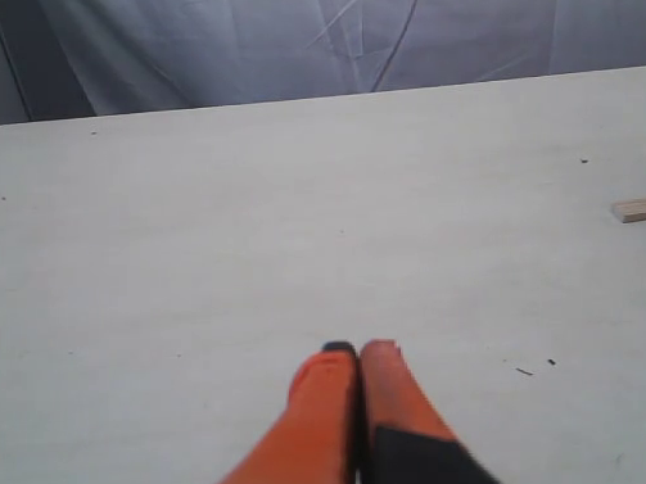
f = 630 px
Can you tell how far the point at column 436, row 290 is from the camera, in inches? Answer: 16.0
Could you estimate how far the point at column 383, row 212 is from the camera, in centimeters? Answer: 48.6
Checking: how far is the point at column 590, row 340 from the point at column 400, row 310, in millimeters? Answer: 111
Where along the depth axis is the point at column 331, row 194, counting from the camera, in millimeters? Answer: 512
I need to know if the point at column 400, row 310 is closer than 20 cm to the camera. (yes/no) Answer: No
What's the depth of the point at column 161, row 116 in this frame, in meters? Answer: 0.661
